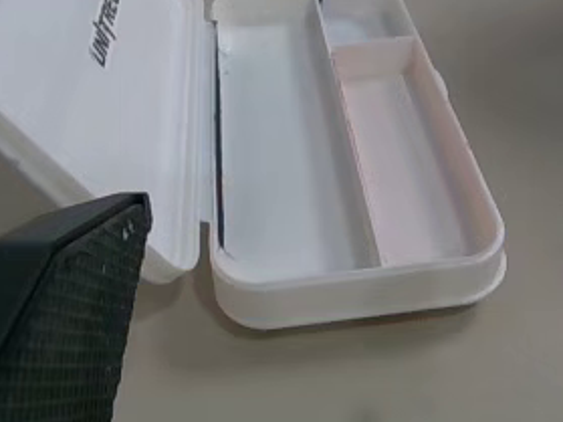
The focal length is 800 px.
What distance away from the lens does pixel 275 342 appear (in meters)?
0.218

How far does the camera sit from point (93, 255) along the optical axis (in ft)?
0.281

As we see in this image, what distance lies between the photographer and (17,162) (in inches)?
7.44

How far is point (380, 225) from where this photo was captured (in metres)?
0.248

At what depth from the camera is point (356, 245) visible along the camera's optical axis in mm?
245

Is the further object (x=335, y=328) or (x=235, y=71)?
(x=235, y=71)

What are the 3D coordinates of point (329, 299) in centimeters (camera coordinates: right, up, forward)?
(1.3, -2.4, 21.3)

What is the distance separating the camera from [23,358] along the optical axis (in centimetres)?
6.9

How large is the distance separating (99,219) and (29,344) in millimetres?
25

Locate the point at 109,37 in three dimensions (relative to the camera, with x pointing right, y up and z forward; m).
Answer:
(-0.054, 0.055, 0.254)

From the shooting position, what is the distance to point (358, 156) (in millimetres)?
271

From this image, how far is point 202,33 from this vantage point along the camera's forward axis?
1.077 ft

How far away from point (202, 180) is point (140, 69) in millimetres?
42

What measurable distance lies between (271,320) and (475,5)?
215 mm

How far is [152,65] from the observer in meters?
0.272

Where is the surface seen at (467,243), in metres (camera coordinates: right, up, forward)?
(0.056, -0.010, 0.238)

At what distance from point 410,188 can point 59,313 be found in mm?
197

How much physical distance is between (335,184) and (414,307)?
0.064 metres

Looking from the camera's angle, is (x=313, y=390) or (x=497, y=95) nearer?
(x=313, y=390)
